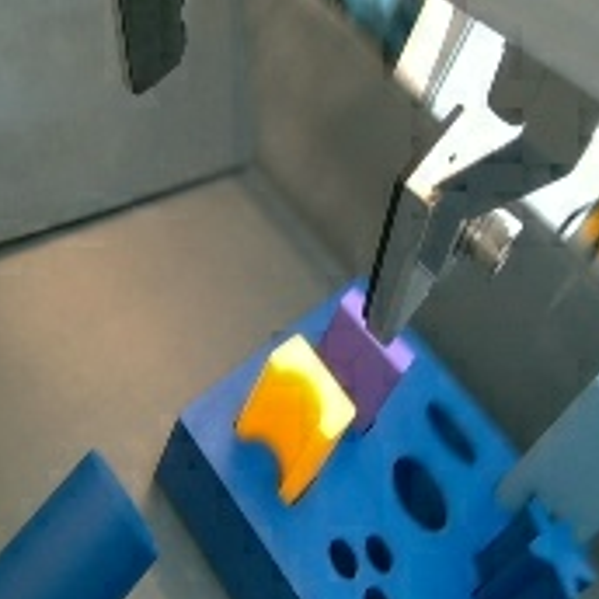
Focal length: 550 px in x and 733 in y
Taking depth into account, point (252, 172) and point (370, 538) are 35 cm apart.
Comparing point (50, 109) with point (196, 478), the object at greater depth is point (50, 109).
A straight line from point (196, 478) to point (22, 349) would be 14 cm long.
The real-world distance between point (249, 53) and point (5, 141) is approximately 30 cm.
